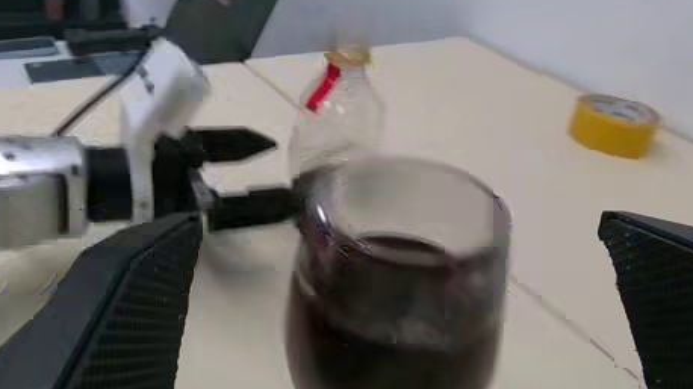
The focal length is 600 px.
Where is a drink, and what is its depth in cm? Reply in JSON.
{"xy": [394, 339], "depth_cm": 15.7}
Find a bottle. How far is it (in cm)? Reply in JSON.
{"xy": [339, 124], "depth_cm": 37.2}
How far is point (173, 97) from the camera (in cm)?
31.3
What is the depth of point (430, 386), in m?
0.163
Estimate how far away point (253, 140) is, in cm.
42.2
